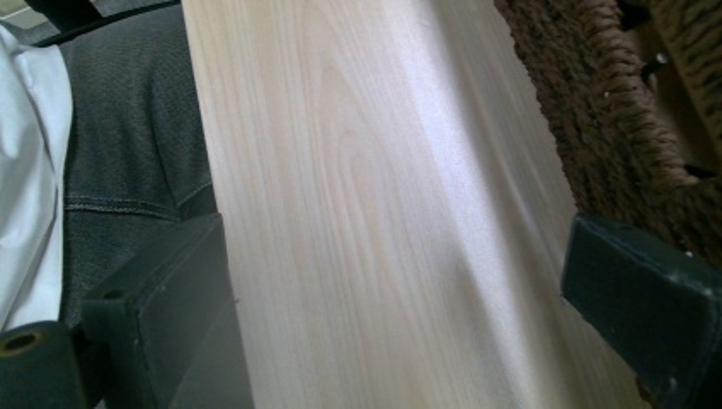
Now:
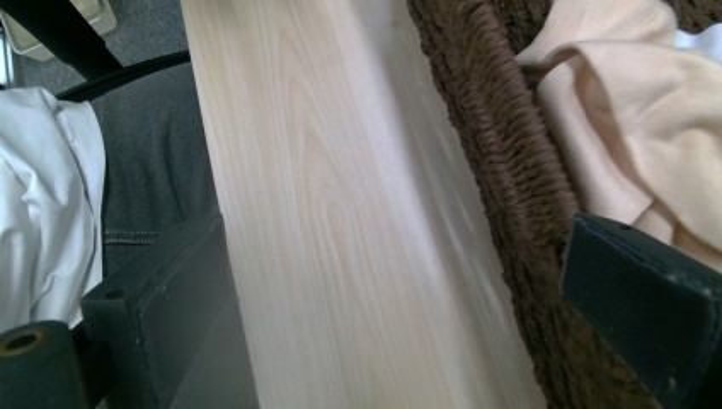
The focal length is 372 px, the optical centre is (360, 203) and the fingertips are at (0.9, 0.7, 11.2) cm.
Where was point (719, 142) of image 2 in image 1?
out of view
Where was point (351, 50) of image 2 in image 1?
out of view
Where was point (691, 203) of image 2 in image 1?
out of view
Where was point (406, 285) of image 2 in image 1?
[455, 262]
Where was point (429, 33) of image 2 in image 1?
out of view
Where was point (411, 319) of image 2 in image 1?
[462, 307]
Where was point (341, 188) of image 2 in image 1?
[369, 135]
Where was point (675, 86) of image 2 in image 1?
out of view
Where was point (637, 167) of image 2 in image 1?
out of view
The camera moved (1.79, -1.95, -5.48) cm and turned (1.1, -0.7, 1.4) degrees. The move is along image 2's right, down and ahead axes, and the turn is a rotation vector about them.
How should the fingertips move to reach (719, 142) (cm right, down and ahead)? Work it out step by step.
In image 1: out of view, so can't triangulate
Depth by eye ≈ 16.9 cm
Right of the camera ≈ 16.5 cm
Down from the camera ≈ -2.8 cm
Offset = (right, down, depth) − fingertips = (16.5, -2.8, 16.9) − (0.9, 0.7, 11.2) = (15.6, -3.5, 5.7) cm
Between the fingers? no
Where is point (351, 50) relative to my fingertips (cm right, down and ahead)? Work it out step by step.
In image 1: out of view, so can't triangulate
Depth by eye ≈ 25.7 cm
Right of the camera = (x − centre x) × depth / focal length = (351 − 360) × 25.7 / 372 = -0.6 cm
Down from the camera = (y − centre y) × depth / focal length = (50 − 203) × 25.7 / 372 = -10.6 cm
Offset = (right, down, depth) − fingertips = (-0.6, -10.6, 25.7) − (0.9, 0.7, 11.2) = (-1.5, -11.3, 14.5) cm
Between the fingers? no
